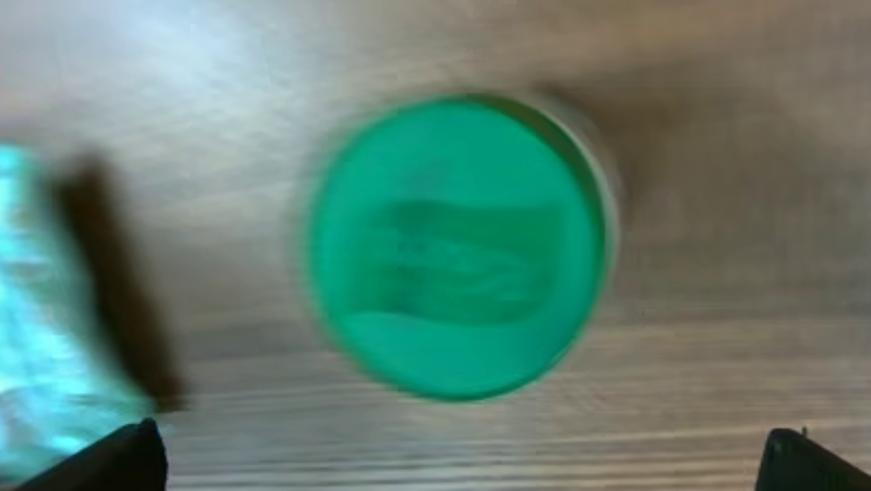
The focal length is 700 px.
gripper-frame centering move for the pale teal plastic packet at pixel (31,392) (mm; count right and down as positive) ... -161, 101
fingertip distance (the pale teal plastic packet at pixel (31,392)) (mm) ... 233
